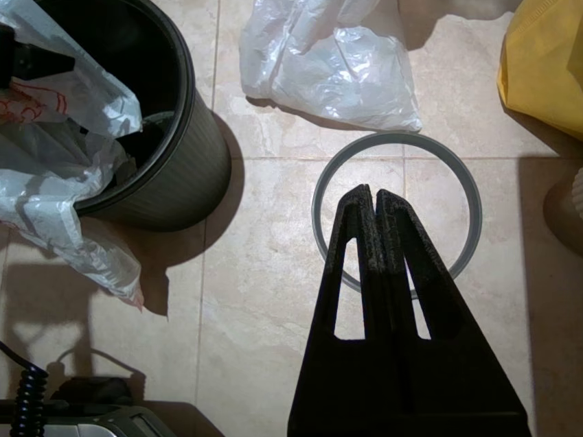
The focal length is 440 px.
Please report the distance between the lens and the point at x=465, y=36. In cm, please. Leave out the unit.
69.0
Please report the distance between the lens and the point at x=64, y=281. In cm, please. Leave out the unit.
70.2
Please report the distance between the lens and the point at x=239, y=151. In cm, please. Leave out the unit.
70.2
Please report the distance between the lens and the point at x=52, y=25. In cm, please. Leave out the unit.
49.8
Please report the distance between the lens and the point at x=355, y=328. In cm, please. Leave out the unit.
63.3
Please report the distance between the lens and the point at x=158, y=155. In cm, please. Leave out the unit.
44.7
